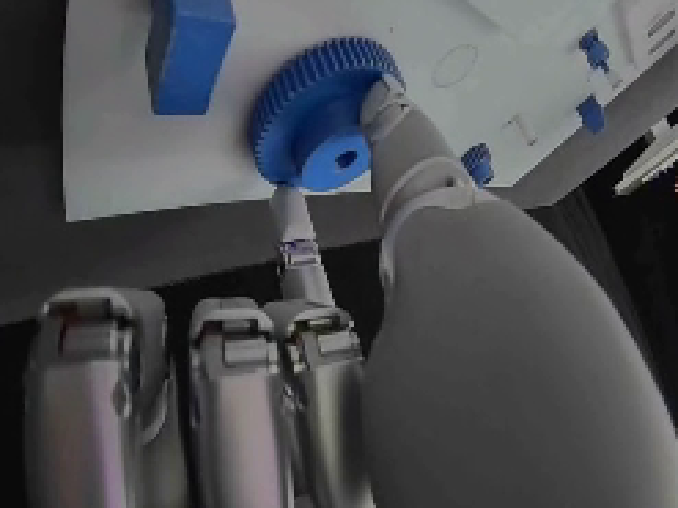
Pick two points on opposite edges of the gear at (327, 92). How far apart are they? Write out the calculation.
Real size ≈ 4.9 cm
Edge pixels: (291, 185), (350, 37)
Size in pixels = √((350 − 291)² + (185 − 37)²) = 159 px
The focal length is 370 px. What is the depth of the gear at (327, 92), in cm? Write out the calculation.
Depth = focal length × real size ÷ size in pixels = 370 × 4.9 ÷ 159 = 11.4 cm
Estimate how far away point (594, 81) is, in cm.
24.3
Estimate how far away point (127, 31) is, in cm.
7.1
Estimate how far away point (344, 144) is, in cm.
11.8
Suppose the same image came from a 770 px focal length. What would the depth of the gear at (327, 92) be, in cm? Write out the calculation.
Depth = focal length × real size ÷ size in pixels = 770 × 4.9 ÷ 159 = 23.7 cm
